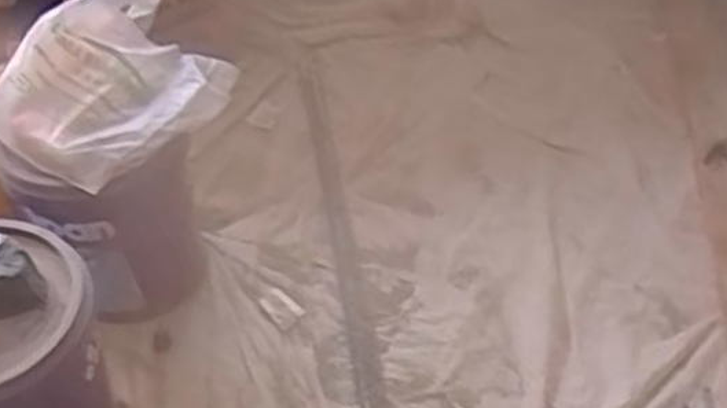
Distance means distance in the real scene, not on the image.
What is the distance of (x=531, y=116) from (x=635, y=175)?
257mm

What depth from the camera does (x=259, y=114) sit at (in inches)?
73.55

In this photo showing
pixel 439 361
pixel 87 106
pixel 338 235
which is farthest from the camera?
pixel 338 235

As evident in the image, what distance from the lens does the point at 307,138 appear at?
1.830 metres

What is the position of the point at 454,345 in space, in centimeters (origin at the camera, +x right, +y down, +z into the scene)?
(15.4, 24.3, 147.2)

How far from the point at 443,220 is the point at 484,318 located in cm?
22.8

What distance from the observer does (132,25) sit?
1.409 meters

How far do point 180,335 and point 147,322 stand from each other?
61mm

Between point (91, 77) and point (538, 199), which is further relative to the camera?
point (538, 199)

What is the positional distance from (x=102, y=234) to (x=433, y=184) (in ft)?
2.200

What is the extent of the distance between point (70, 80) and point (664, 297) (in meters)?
1.047

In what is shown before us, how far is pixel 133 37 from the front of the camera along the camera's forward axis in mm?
1391

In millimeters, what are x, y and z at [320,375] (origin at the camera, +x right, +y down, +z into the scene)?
(-73, 292, 1444)

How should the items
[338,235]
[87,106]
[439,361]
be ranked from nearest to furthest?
[87,106]
[439,361]
[338,235]

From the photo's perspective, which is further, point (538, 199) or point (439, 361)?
point (538, 199)

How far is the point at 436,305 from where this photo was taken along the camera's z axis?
1.529 metres

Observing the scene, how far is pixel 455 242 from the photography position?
1.624 meters

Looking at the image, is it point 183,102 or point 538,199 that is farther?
point 538,199

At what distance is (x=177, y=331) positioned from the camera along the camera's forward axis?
4.859 feet

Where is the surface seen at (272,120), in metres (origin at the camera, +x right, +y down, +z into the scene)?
(-0.195, -0.175, 1.860)

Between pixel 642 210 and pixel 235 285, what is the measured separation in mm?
779

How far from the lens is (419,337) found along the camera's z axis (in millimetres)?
1486

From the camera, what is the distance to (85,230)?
1.307 m
